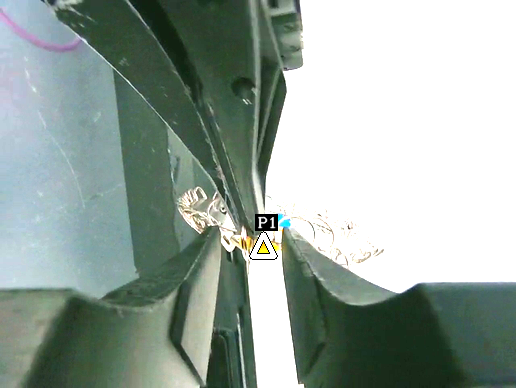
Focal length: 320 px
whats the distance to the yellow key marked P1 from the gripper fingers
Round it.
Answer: 2 cm.
